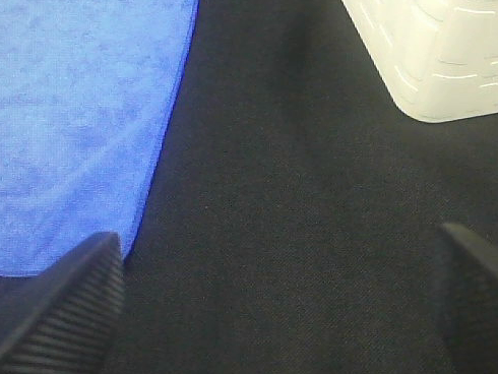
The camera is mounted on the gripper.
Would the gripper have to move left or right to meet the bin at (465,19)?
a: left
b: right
b
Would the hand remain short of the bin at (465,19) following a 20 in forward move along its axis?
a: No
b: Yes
a
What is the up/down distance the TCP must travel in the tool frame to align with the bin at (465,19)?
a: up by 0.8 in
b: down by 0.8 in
a
